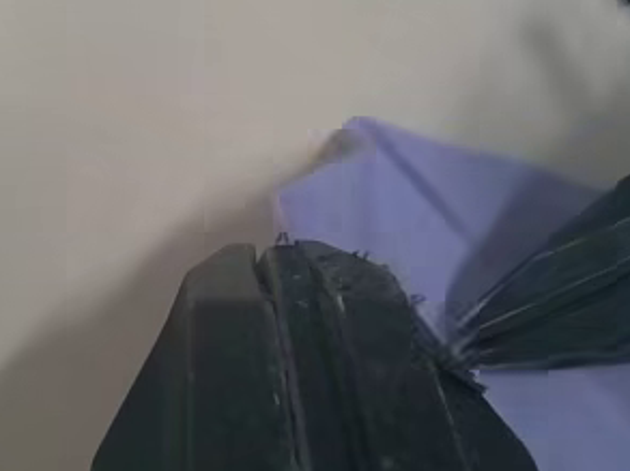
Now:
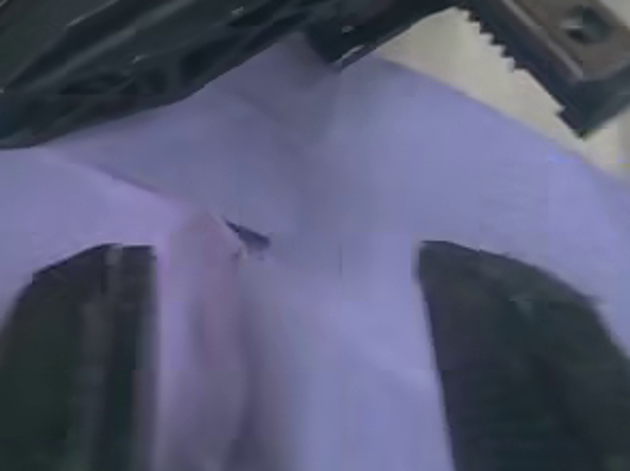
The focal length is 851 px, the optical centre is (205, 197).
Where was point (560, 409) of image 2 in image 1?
on the gripper
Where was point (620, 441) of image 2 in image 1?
on the gripper
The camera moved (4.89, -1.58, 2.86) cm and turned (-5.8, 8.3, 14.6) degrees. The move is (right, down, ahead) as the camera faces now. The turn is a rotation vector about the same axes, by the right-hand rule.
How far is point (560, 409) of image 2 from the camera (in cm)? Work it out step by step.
In image 1: it moves with the camera, so can't triangulate
Depth by eye ~ 6.7 cm
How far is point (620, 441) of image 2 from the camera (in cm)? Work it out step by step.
In image 1: it moves with the camera, so can't triangulate
Depth by eye ~ 6.3 cm
